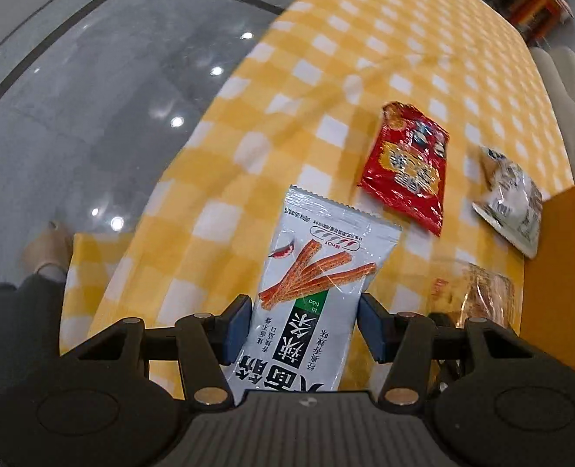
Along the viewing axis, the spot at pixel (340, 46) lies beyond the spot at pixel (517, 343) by 25.7 centimetres.
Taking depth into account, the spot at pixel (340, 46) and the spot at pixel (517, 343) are 35.6 centimetres apart.
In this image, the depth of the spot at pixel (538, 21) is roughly 166.9 centimetres.
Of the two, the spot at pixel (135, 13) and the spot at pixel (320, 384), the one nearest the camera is the spot at pixel (320, 384).
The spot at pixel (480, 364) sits 6.3 centimetres from the camera.
